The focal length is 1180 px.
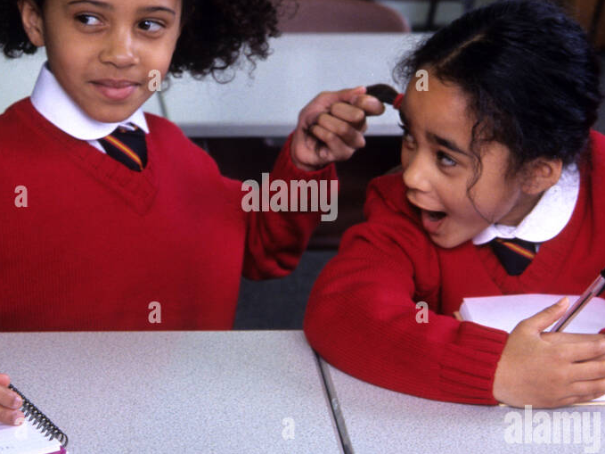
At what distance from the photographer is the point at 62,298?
145cm

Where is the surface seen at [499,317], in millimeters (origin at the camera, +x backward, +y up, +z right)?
(-1231, -94, 204)

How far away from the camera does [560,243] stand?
4.50 ft

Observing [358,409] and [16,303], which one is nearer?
[358,409]

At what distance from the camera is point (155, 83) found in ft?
4.65

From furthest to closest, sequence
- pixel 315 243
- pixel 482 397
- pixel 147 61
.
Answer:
pixel 315 243 → pixel 147 61 → pixel 482 397

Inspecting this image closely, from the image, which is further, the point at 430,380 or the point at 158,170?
the point at 158,170

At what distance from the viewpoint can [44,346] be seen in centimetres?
124

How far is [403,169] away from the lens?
1396mm

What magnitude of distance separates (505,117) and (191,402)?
17.6 inches

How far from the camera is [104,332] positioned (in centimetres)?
130

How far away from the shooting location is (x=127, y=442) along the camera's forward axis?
1.05 meters

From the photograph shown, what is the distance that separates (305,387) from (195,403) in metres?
0.11

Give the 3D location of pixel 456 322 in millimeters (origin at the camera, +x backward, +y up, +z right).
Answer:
(-1187, -96, 154)

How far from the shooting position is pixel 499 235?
1356 millimetres

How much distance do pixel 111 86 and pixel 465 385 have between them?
57 cm

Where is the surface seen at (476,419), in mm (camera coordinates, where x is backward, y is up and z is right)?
(-1113, -181, 163)

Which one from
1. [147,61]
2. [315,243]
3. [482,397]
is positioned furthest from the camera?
[315,243]

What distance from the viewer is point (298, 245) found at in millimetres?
1589

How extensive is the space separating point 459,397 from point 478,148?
0.28 meters

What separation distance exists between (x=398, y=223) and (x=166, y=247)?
1.00 ft

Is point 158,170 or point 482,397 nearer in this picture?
point 482,397

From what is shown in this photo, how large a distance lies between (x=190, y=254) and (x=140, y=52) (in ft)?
0.92
